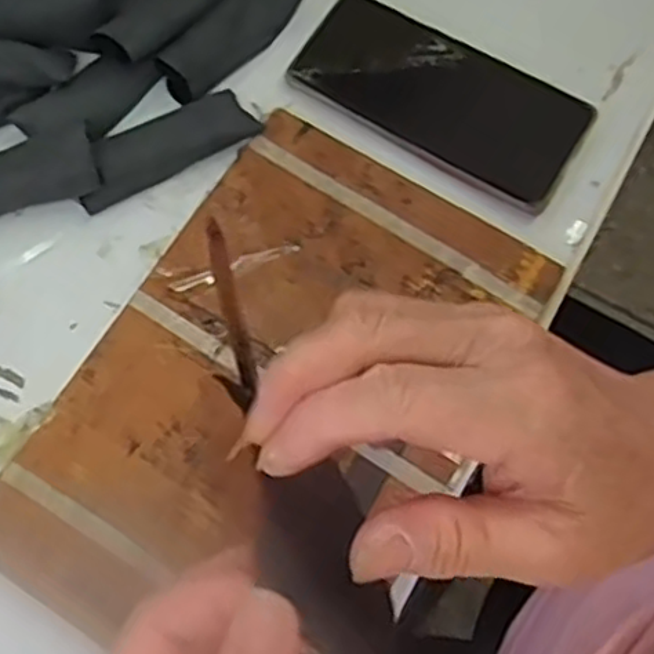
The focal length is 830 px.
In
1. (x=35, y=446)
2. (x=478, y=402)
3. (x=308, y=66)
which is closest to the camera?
(x=478, y=402)

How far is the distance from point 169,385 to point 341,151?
0.515 ft

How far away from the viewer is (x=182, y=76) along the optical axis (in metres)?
0.434

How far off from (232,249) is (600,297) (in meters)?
0.943

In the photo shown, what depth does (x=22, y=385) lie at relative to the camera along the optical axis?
16.02 inches

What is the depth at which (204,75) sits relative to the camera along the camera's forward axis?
44.1 centimetres

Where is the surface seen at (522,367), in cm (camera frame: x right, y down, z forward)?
(4.9, 1.0, 21.7)

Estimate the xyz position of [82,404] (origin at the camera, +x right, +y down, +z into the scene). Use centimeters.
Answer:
(-11.8, 3.8, 39.4)

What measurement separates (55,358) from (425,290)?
191mm

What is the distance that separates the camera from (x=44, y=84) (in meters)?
0.430

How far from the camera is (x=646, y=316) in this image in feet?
4.111

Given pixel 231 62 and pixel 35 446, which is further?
pixel 231 62

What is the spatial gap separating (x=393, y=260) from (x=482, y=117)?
22.6 cm

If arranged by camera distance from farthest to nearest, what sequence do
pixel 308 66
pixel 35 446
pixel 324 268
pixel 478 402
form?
pixel 308 66 > pixel 324 268 > pixel 35 446 > pixel 478 402

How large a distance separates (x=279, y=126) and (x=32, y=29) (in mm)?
143

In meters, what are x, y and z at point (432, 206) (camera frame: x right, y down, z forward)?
(0.055, -0.064, 0.439)

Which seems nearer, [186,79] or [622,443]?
[622,443]

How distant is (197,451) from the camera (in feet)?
1.291

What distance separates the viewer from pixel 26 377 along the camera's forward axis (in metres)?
0.409

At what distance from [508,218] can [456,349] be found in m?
0.243

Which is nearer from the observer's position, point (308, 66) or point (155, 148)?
point (155, 148)

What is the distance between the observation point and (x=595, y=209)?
46.0cm

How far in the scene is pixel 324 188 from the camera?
0.439 meters
